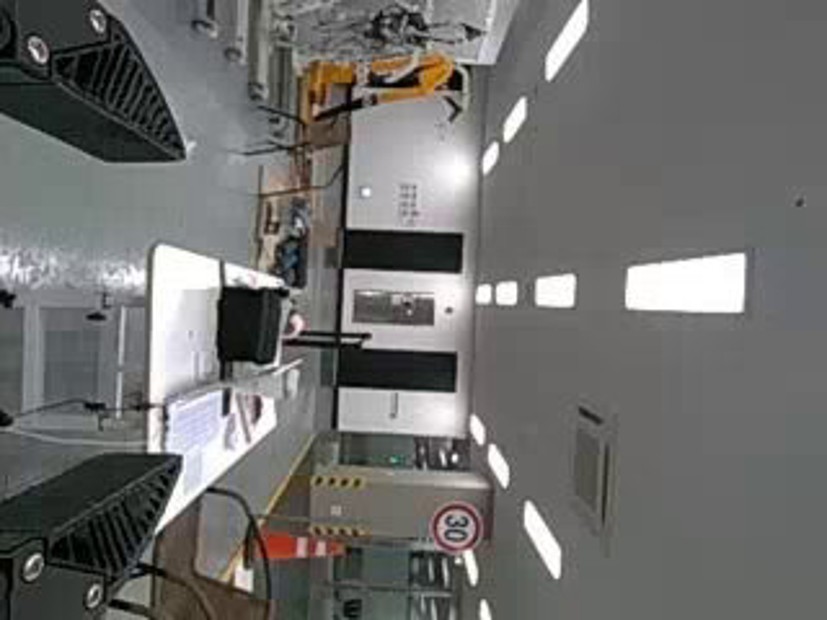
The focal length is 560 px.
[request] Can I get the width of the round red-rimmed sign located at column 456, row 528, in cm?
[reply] 45.6 centimetres.
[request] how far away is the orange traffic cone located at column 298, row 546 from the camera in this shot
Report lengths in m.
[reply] 4.707 metres.
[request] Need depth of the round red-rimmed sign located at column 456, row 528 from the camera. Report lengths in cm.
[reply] 506.1 centimetres.
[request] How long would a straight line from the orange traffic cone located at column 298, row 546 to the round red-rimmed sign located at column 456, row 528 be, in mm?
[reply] 1420 millimetres.
